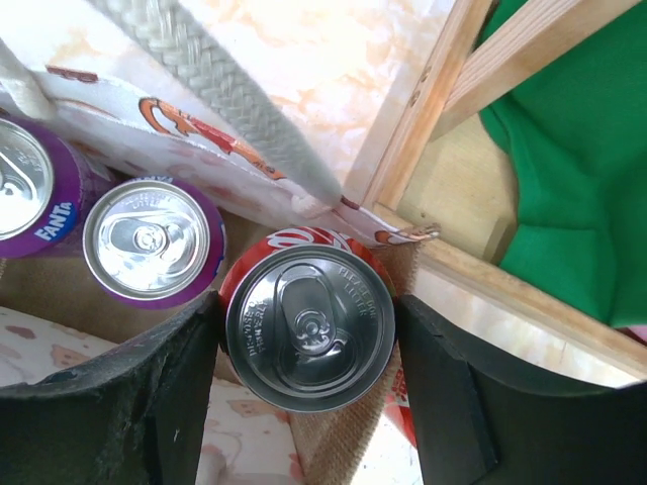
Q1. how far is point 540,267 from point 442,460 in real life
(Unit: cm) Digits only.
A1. 25.5

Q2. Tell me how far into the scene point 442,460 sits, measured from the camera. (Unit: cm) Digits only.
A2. 9.6

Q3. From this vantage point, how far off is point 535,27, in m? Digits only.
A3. 0.192

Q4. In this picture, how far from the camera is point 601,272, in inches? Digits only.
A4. 11.9

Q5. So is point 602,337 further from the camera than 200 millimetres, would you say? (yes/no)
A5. Yes.

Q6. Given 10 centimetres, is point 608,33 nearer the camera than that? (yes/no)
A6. No.

